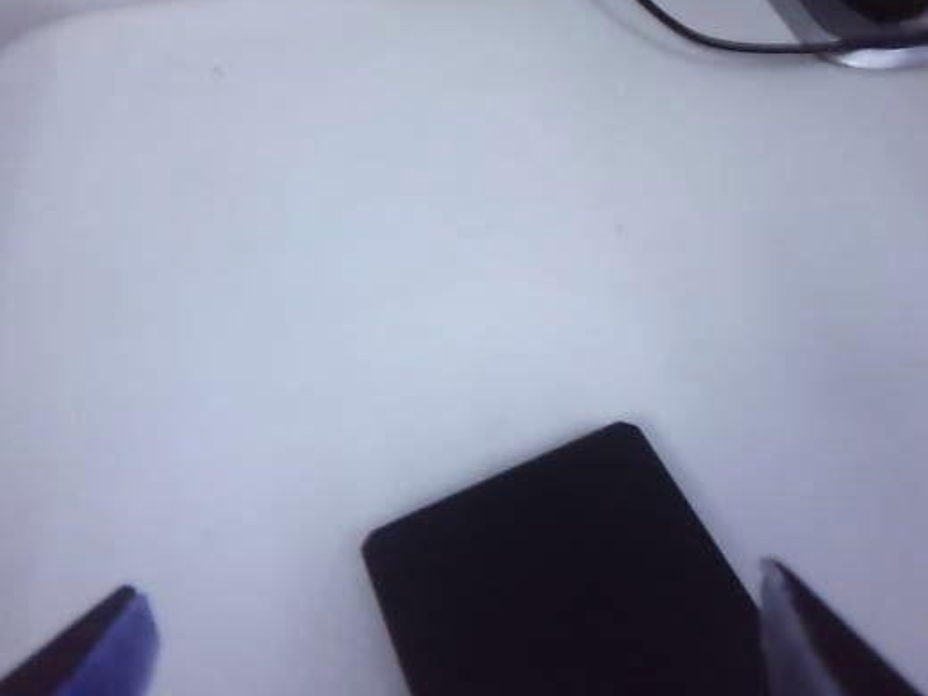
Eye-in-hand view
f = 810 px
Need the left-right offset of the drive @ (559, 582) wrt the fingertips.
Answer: 0.016 m right
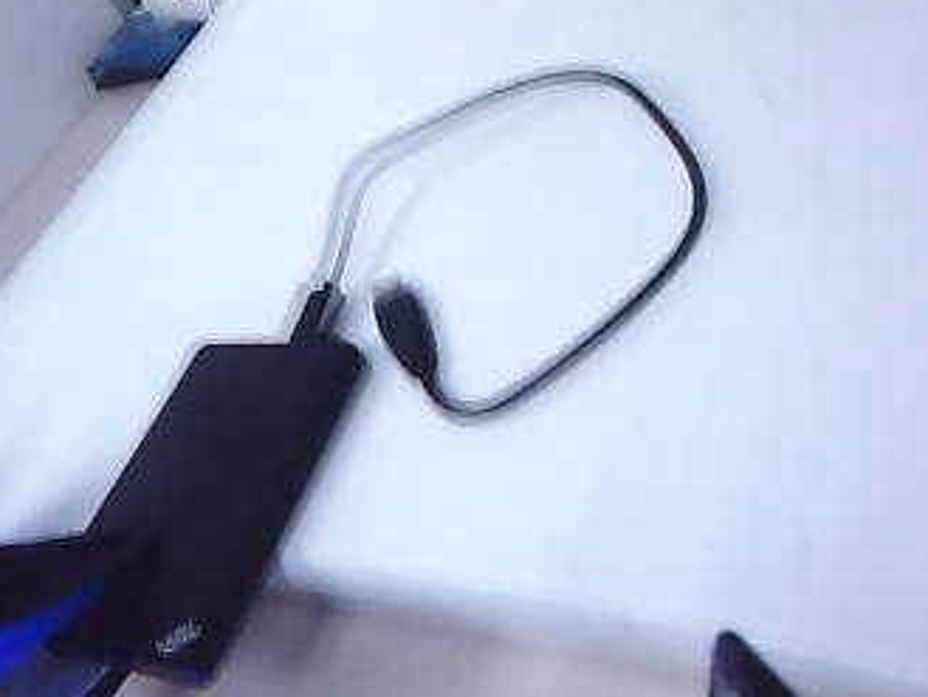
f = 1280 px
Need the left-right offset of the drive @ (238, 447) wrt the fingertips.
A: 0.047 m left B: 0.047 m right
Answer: A
